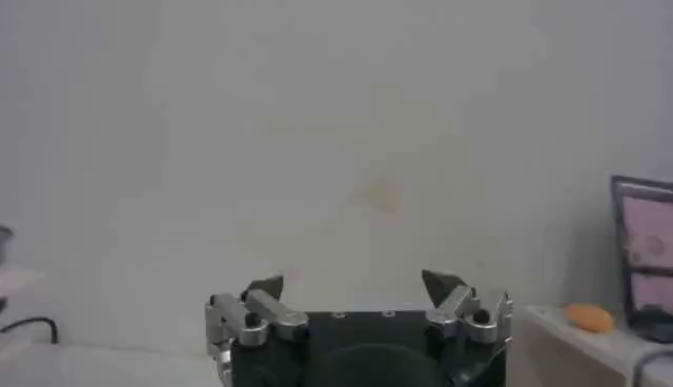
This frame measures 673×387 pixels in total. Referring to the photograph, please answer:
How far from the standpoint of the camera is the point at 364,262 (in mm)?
598

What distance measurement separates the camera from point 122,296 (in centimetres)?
57.0

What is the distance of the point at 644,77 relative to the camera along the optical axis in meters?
0.632

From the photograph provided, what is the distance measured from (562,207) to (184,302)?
693mm

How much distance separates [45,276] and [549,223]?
882 millimetres

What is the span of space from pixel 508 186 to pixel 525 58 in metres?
0.232

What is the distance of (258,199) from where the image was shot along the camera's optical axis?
58.3 cm

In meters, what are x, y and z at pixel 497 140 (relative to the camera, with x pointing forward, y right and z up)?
(0.612, 0.285, 0.104)

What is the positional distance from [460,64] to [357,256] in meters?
0.382

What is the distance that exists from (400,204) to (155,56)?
1.596ft

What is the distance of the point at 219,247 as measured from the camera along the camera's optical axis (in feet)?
1.903

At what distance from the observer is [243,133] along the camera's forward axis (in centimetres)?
58.0

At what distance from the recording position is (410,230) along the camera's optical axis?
60.4 centimetres

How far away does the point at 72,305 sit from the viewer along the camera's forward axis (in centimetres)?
56.5

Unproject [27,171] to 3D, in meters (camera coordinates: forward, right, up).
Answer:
(0.570, -0.524, 0.045)

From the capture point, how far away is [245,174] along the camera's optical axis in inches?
22.89

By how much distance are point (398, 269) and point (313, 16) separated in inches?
18.14

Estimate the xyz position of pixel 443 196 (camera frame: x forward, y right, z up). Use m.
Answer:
(0.607, 0.184, 0.004)

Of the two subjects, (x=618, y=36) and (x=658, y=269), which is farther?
(x=618, y=36)
